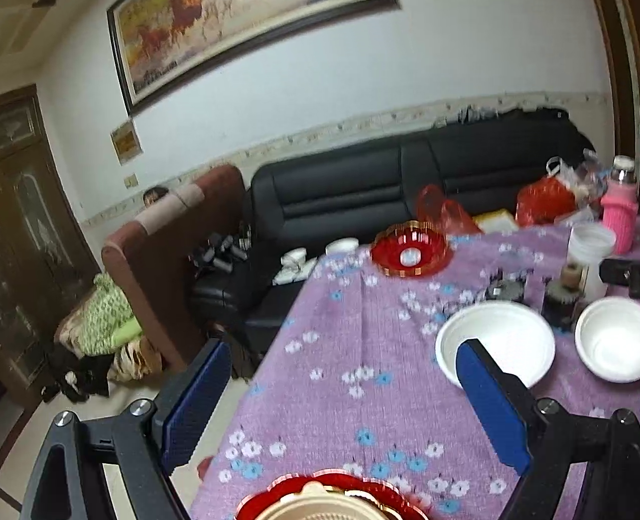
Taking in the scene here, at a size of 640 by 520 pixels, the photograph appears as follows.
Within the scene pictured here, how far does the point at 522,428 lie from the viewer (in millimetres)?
60

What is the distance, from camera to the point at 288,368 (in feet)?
1.49

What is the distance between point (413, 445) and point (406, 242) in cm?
44.9

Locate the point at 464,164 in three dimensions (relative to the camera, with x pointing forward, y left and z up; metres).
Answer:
(1.271, -0.664, 0.443)

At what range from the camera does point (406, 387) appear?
371 mm

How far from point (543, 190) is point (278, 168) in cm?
128.0

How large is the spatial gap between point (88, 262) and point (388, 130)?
3.06m

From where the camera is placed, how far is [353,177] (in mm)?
1439

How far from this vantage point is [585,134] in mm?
1159

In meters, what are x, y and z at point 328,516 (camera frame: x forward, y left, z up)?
(0.231, -0.002, -0.258)

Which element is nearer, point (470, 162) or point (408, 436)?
point (408, 436)

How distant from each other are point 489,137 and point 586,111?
2.477 ft

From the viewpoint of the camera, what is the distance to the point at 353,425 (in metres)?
0.34

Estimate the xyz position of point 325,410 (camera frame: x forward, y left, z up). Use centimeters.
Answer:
(37.2, -0.4, -19.7)

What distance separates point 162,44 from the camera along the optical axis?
1.47 metres

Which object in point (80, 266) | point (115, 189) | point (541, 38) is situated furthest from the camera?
point (80, 266)

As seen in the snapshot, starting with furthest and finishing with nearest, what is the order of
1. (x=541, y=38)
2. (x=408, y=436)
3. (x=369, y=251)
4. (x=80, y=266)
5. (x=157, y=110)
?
(x=80, y=266), (x=157, y=110), (x=541, y=38), (x=369, y=251), (x=408, y=436)

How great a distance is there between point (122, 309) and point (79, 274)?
5.442ft

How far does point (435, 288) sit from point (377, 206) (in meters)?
0.95

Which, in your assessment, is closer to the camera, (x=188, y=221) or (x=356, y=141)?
(x=188, y=221)

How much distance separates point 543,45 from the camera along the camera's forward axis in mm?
1019

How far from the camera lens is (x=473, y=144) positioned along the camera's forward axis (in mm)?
1244
